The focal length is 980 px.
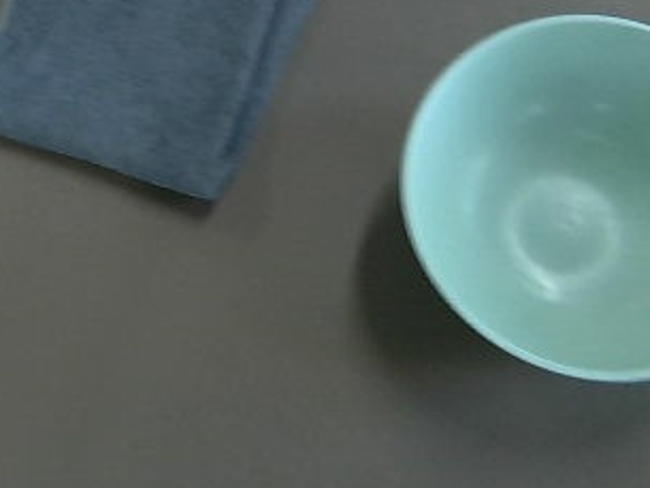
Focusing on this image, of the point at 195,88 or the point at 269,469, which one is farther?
the point at 195,88

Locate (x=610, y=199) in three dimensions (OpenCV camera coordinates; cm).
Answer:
(11.5, -1.8, 40.5)

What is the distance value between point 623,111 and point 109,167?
0.212 meters

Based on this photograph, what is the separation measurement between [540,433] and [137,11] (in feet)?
0.804

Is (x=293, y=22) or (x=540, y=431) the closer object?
(x=540, y=431)

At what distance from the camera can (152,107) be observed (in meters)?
0.418

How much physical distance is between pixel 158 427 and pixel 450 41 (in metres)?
0.205

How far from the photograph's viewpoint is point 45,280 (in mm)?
413

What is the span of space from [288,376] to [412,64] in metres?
0.144

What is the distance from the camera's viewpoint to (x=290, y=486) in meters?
0.390

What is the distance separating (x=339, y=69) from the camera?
42.9 cm

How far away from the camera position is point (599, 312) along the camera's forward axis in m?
0.391

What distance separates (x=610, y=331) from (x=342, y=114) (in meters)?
0.140

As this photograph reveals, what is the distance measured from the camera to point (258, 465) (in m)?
0.393

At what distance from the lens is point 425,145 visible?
14.40 inches

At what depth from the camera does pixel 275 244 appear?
1.352ft

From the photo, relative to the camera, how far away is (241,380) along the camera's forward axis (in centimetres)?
40.0

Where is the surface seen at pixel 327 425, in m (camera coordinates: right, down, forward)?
(0.001, 0.071, 0.395)

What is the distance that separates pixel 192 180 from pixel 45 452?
12.5cm

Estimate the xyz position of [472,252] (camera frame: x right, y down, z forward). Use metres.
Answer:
(0.058, 0.003, 0.396)

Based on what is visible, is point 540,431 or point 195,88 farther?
point 195,88
